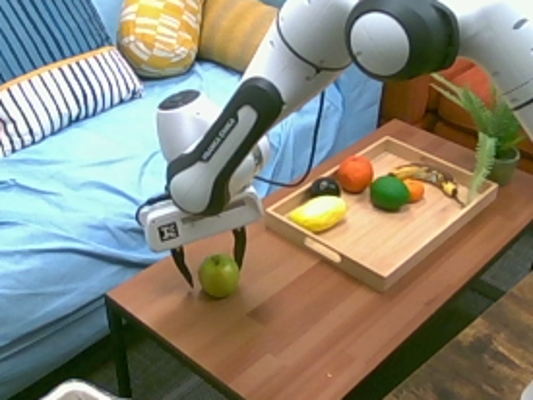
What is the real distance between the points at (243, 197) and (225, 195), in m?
0.200
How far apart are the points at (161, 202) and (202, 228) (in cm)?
8.3
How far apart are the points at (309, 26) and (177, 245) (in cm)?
49.5
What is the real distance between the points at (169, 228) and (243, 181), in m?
0.203
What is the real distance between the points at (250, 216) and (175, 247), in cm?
13.6
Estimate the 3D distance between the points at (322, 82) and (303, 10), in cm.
9.9
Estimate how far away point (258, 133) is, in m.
0.994
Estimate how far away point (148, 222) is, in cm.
123.8
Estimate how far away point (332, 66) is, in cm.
95.6
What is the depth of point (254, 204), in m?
1.284
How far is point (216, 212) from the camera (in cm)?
109.4
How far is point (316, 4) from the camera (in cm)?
90.3
